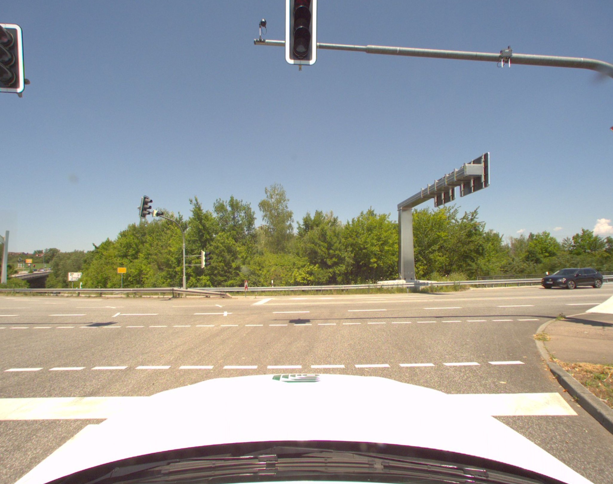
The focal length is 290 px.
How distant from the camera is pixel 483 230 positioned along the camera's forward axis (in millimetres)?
34088

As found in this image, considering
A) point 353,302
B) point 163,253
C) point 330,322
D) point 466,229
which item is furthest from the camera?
point 163,253

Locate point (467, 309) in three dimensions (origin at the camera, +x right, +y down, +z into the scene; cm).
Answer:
(583, 244, 1067)

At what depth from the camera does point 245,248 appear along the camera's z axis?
30109 mm

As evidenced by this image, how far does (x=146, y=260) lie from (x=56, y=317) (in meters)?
29.3

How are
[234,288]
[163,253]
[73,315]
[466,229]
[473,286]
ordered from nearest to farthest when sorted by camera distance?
[73,315]
[234,288]
[473,286]
[466,229]
[163,253]

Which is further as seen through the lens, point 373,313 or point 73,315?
point 73,315

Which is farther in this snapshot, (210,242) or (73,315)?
(210,242)

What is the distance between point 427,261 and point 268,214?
67.9 ft

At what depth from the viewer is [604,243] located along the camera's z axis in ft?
259

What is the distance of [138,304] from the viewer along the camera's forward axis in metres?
16.6

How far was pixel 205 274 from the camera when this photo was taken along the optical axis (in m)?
29.4

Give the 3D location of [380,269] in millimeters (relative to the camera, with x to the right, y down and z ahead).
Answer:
(7657, 2816, 30366)

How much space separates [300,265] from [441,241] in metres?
14.4

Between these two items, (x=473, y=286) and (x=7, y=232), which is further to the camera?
(x=7, y=232)

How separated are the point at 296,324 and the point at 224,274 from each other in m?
22.4

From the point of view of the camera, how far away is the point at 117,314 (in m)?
11.2

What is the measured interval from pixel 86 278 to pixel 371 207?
154 feet

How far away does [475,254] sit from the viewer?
3670 cm

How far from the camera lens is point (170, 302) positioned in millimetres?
17525

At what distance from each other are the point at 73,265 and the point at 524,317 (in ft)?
299

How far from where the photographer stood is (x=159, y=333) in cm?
697

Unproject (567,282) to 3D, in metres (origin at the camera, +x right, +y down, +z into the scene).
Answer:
(20.28, 3.20, 23.44)
